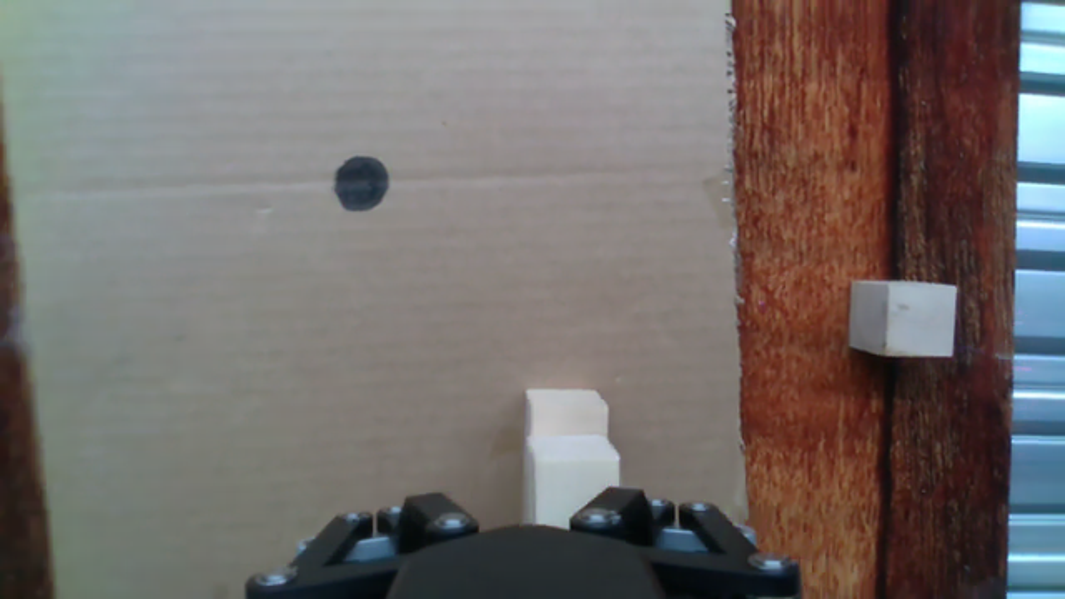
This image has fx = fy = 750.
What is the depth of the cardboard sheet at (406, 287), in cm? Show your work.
True size: about 28.5 cm
Opposite edges: (24, 303), (733, 275)
Size in the image = sqrt((733 - 24)^2 + (303 - 275)^2) = 710 px
Distance from the camera = focal length * true size / size in the image = 750 * 28.5 / 710 = 30.1 cm
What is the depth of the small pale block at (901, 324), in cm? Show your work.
True size: about 3.0 cm
Opposite edges: (900, 354), (904, 281)
Size in the image = sqrt((904 - 900)^2 + (354 - 281)^2) = 73 px
Distance from the camera = focal length * true size / size in the image = 750 * 3.0 / 73 = 30.8 cm
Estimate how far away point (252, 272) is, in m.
0.300
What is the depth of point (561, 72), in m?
0.307
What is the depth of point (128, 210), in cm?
29.4
